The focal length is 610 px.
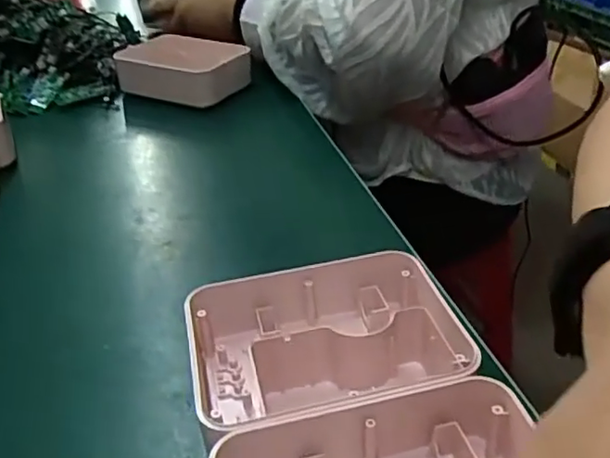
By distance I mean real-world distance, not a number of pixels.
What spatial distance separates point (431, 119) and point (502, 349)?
20.15 inches

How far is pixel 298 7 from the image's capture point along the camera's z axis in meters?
0.606

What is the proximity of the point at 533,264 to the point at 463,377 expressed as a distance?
0.784 m

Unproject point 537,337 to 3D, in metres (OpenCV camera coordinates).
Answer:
(0.395, 0.184, 1.042)

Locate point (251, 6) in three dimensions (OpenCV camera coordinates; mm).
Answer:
(-58, -243, 668)

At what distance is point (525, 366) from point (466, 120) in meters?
0.550

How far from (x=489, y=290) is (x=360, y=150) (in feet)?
1.412

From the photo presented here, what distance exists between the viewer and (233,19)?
744mm

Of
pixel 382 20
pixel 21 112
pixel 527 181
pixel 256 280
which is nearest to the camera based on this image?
pixel 256 280

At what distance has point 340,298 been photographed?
34.4cm

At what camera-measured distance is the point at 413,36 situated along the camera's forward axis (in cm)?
56.0

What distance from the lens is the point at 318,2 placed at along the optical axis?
57.5cm

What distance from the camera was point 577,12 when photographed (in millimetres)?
2025

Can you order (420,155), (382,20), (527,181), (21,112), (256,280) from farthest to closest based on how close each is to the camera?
(527,181) > (420,155) > (21,112) > (382,20) > (256,280)

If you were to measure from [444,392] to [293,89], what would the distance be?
0.453 metres

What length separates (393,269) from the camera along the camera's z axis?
0.338 meters

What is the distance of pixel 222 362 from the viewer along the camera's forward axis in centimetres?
32.4

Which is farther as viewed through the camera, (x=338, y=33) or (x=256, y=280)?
(x=338, y=33)

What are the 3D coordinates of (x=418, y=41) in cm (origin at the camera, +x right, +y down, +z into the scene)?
(10.4, -17.3, 56.3)

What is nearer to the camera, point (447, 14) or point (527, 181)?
point (447, 14)

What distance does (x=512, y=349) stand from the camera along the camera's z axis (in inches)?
41.61

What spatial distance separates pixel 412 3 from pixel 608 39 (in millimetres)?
1666
